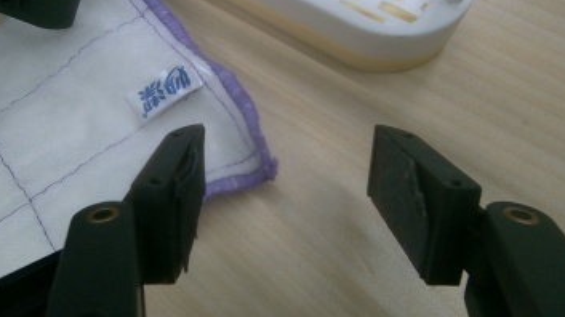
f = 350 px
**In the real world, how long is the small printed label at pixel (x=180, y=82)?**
2.8 centimeters.

